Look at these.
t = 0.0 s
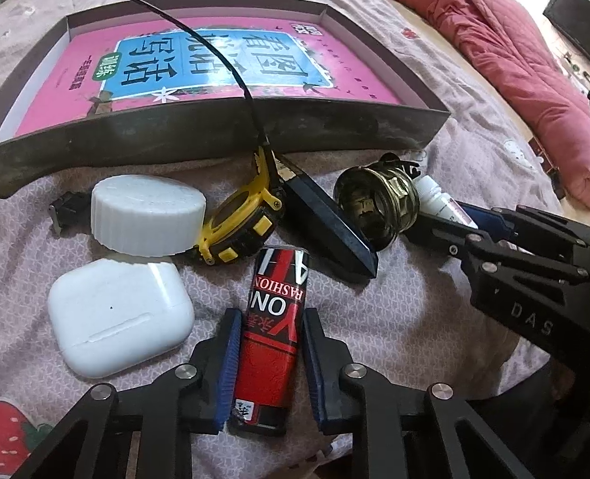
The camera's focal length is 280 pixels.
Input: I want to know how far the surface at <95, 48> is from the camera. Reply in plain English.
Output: About 16.5 cm from the camera.
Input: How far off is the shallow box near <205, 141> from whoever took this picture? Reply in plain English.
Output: I'd say 12.8 cm.
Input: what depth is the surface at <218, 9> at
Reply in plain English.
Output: Around 22.5 cm.
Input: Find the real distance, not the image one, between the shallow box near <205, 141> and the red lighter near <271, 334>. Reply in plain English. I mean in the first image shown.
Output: roughly 9.4 cm
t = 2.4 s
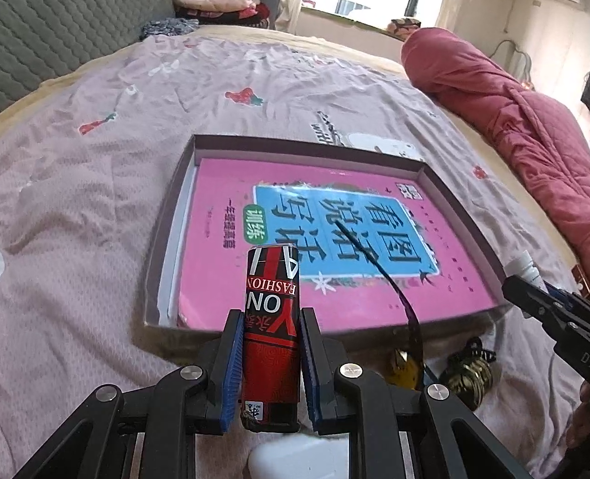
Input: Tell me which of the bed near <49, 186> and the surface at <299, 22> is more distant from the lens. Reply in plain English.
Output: The surface at <299, 22>, it's more distant.
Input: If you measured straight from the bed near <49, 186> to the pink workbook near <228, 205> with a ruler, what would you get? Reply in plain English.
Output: Estimated: 18.8 cm.
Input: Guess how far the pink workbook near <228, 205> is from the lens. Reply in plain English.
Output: It's 25.4 cm away.
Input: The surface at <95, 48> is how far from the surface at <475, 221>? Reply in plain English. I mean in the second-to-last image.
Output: That's roughly 33.2 cm.
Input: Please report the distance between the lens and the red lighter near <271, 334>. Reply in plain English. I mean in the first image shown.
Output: About 10.2 cm from the camera.
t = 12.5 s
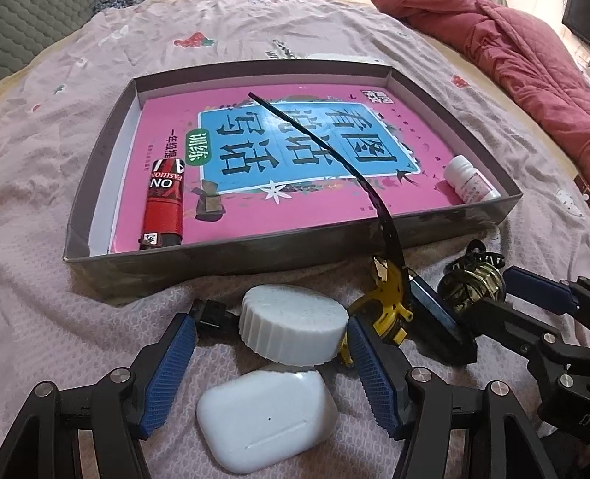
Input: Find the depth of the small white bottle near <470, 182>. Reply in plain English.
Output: Roughly 17.8 cm from the viewpoint.
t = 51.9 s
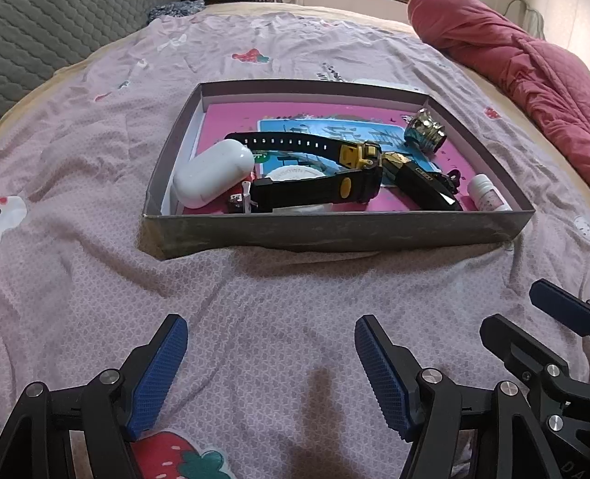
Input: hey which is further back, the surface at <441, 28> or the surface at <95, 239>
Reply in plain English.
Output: The surface at <441, 28> is farther.
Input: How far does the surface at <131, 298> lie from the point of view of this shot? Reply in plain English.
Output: Around 13.9 cm.
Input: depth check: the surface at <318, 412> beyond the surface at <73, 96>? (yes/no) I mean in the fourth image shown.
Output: No.
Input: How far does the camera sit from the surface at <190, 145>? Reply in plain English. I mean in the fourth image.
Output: Around 24.3 cm.
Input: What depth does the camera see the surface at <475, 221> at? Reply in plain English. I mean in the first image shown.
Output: 15.3 cm from the camera.
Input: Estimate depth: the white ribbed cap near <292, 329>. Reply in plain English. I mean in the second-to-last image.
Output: Around 10.8 cm.
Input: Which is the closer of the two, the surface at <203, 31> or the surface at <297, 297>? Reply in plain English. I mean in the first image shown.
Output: Closer: the surface at <297, 297>
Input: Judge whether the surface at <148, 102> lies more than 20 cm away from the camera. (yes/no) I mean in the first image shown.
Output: No.
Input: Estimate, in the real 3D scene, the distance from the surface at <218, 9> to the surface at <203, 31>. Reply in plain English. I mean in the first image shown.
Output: Roughly 5.8 cm.
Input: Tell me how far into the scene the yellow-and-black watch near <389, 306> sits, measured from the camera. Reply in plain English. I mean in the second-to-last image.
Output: The depth is 12.8 cm.
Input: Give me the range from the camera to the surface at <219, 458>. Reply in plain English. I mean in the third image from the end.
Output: I'd estimate 11.7 cm.
